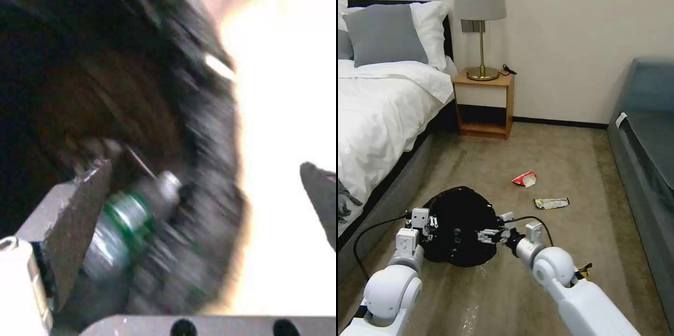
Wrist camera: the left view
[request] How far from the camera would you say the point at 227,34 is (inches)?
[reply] Roughly 31.2 in from the viewpoint.
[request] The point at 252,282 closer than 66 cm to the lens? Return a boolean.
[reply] True
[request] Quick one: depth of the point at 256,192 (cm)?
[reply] Somewhere near 44.7 cm.
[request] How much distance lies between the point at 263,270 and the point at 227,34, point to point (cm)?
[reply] Around 64.7 cm.
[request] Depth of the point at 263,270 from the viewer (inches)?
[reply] 14.6 in.
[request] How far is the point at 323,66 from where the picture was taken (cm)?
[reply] Close to 55.8 cm.
